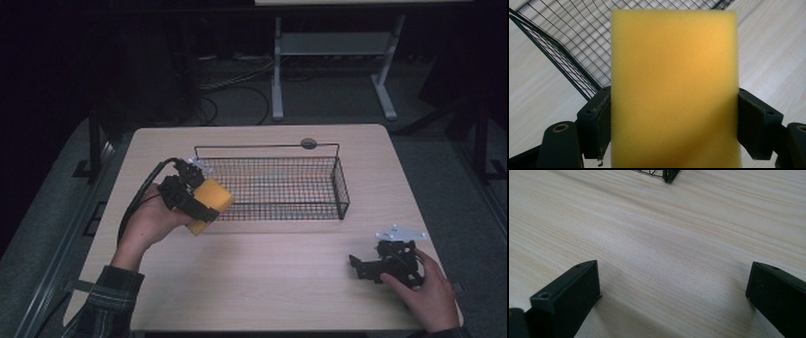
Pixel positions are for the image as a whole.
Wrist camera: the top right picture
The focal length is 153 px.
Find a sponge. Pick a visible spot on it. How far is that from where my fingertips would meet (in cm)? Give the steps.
Where the fingertips would meet: at (670, 94), depth ≈ 11.4 cm
Sponge: at (673, 87), depth ≈ 7.6 cm
Forward = object depth − fingertip depth = 7.6 − 11.4 = -3.8 cm
Right of the fingertips ≈ -0.1 cm
Down from the fingertips ≈ -0.6 cm
Straight-line distance = √(forward² + right² + down²) = √((-3.8)² + (-0.1)² + (-0.6)²) = 3.8 cm
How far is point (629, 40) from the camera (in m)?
0.075
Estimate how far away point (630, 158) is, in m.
0.077
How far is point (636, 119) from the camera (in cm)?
7.6
